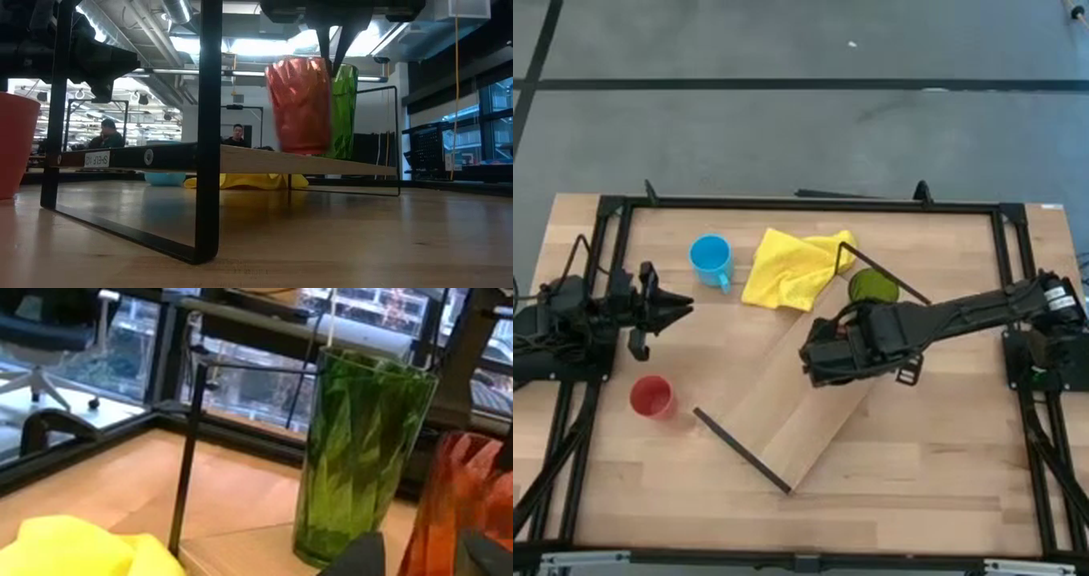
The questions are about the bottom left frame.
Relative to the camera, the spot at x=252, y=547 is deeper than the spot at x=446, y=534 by 5 inches.
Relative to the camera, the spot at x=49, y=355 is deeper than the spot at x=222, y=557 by 72 inches.
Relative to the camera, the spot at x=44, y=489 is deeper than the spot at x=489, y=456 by 8 inches.
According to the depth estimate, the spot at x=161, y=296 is 67 inches from the camera.
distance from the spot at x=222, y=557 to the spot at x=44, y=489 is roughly 9 inches
